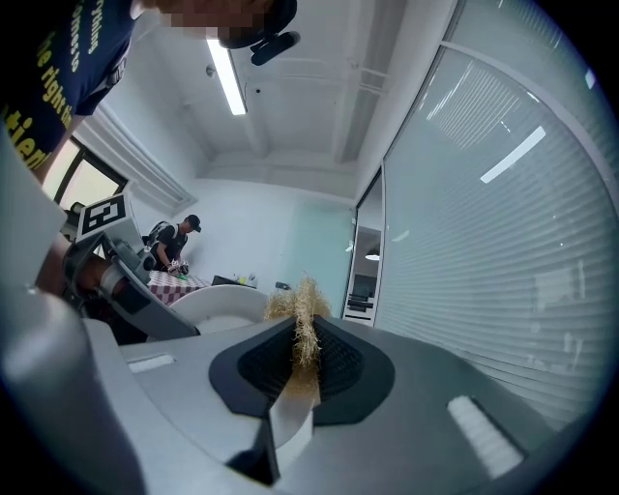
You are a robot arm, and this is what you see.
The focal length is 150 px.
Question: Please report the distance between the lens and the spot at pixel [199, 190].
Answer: About 2.29 metres.

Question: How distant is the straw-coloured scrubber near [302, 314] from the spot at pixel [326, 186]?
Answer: About 2.51 metres.

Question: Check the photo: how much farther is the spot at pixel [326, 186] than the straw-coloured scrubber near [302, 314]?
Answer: About 2.27 metres.

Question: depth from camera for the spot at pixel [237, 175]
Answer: About 2.46 metres.

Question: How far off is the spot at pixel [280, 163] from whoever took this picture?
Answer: About 2.52 metres.

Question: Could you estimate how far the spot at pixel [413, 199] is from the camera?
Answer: About 0.71 metres.

